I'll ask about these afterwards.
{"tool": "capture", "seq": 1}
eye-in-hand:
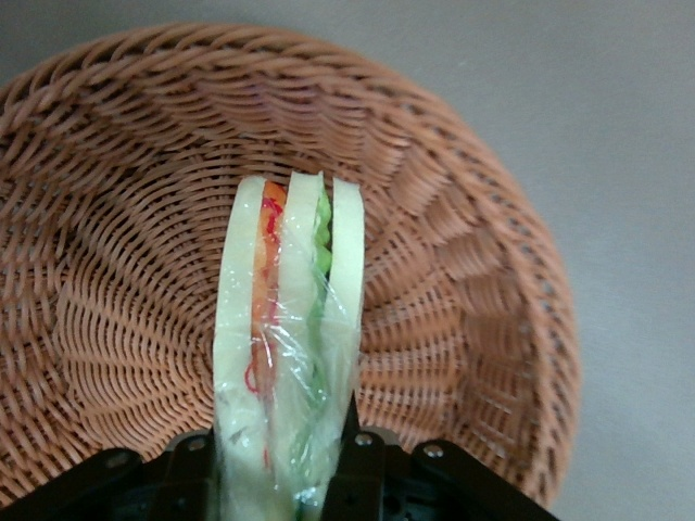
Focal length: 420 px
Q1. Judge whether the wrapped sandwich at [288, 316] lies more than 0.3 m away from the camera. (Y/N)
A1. N

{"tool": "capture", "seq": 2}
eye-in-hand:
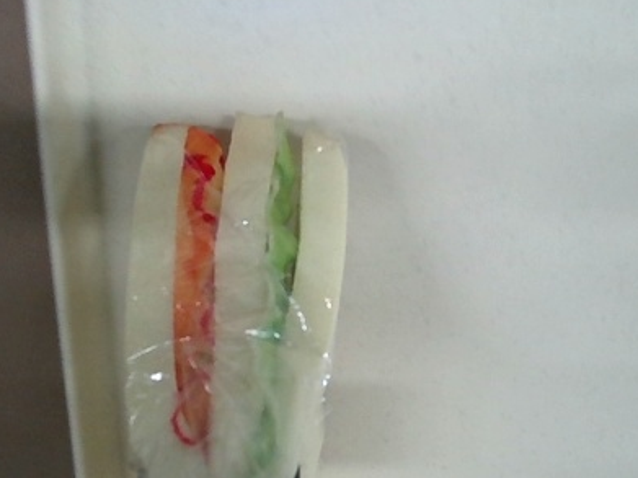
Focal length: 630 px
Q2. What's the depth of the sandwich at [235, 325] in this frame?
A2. Approx. 0.139 m

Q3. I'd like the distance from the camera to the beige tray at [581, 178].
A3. Approx. 0.187 m

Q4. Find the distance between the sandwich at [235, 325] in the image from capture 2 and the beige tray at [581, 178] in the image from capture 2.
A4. Approx. 0.114 m

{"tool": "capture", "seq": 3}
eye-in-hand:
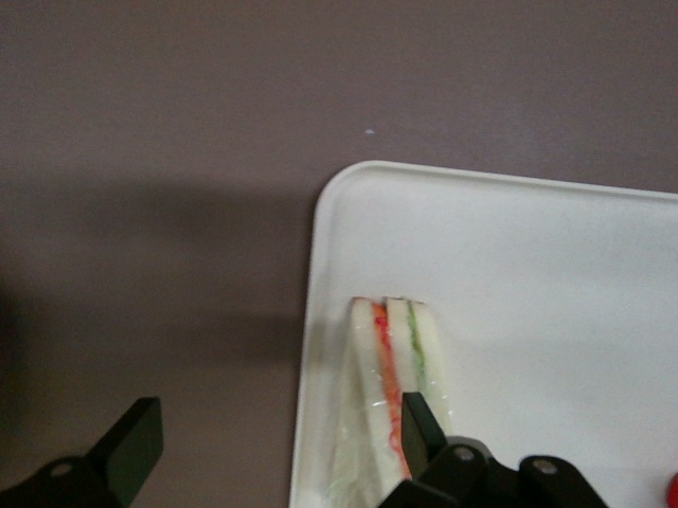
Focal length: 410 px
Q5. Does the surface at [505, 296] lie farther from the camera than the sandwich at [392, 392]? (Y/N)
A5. Y

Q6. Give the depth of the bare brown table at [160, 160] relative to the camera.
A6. Approx. 0.240 m

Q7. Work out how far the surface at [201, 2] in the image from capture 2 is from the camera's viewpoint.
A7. Approx. 0.173 m

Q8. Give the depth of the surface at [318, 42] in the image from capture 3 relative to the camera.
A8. Approx. 0.230 m

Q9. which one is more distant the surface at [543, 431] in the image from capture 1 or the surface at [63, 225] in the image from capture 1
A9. The surface at [63, 225] in the image from capture 1

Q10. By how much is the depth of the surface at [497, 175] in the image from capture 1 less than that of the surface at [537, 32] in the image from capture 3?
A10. 0.081 m

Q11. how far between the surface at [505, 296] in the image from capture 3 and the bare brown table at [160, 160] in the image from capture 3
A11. Approx. 0.226 m

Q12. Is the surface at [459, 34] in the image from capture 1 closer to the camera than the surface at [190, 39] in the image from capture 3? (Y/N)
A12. Y

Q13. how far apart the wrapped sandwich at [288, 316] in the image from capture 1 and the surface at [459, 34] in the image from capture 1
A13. Approx. 0.154 m

